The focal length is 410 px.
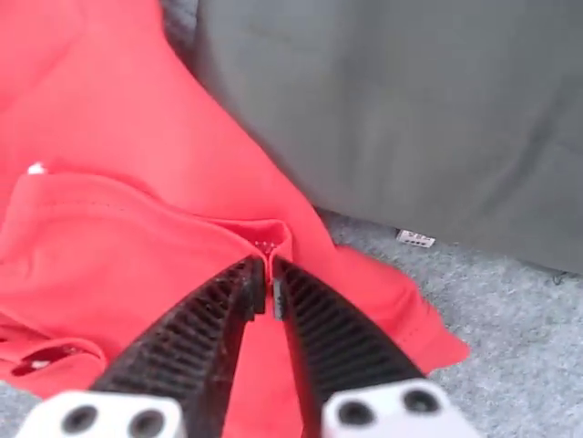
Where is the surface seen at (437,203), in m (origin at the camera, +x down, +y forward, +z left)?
(-0.004, 0.160, -0.058)

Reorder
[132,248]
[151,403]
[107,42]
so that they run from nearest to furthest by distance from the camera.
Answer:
[151,403] → [107,42] → [132,248]

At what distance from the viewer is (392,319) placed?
0.156 metres

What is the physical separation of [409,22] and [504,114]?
0.048 m

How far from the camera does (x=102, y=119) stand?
13.5 centimetres

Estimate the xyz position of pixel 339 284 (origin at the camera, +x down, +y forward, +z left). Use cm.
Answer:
(2.6, 15.3, -1.9)

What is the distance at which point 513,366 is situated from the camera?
0.632 feet

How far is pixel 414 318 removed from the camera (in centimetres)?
15.8

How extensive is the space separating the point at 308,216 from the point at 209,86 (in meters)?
0.056

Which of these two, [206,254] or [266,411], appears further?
[266,411]

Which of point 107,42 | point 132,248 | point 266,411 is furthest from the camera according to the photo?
point 266,411

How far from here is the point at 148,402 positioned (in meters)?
0.074

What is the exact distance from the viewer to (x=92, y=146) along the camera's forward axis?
137 mm

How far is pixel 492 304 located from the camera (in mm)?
179

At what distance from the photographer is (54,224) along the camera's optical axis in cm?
14.3

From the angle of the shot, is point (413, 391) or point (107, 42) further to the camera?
point (107, 42)

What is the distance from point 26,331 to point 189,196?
7.8 centimetres

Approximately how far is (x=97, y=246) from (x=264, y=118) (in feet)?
0.244

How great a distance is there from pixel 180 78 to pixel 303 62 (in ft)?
0.133

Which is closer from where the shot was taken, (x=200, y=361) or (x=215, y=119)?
(x=200, y=361)

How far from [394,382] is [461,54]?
112mm

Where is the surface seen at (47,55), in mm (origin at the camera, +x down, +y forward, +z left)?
(-49, 130, 75)

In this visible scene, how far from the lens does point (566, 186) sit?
6.36 inches
